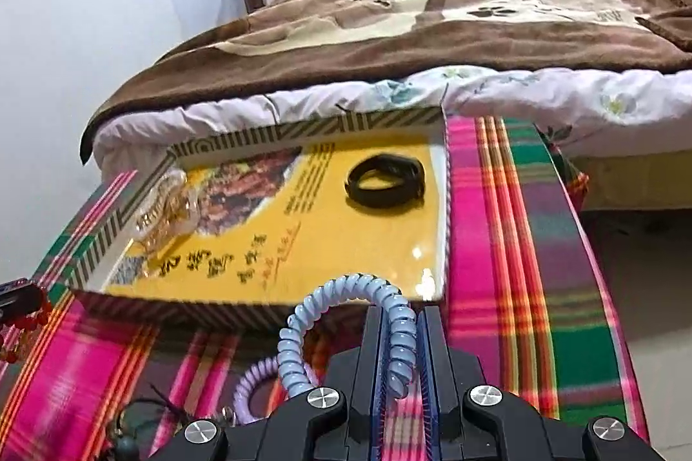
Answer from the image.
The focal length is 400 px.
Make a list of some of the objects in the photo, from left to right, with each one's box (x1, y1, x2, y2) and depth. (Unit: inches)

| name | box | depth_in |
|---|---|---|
| clear plastic hair clip | [133, 168, 200, 276] | 12.3 |
| purple spiral hair tie | [233, 357, 319, 424] | 8.5 |
| black corded bracelet | [345, 153, 425, 210] | 13.0 |

